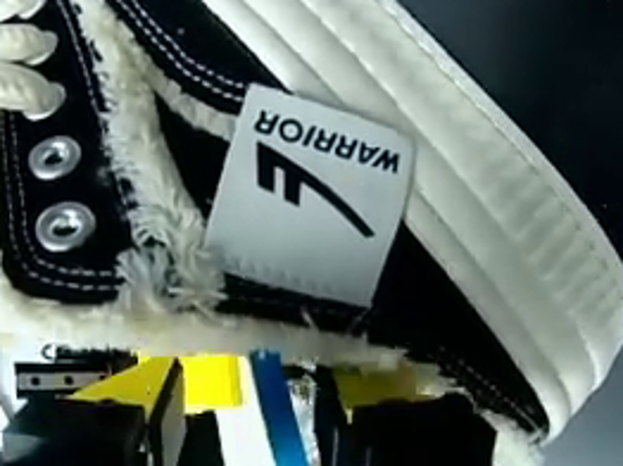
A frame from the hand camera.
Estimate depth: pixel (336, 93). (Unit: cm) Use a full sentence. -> From the lens, pixel (336, 93) is about 9.3 cm away.
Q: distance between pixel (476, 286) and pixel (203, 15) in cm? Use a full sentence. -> A string stretched from pixel (476, 286) to pixel (203, 15) would measure 7.8 cm.
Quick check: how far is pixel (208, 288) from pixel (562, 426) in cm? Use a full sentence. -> The distance from pixel (208, 288) to pixel (562, 426) is 9.2 cm.
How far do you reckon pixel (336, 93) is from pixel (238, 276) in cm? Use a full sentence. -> The direct distance between pixel (336, 93) and pixel (238, 276) works out to 3.9 cm.
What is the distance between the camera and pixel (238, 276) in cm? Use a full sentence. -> Relative to the camera, pixel (238, 276) sits at a depth of 9.2 cm.
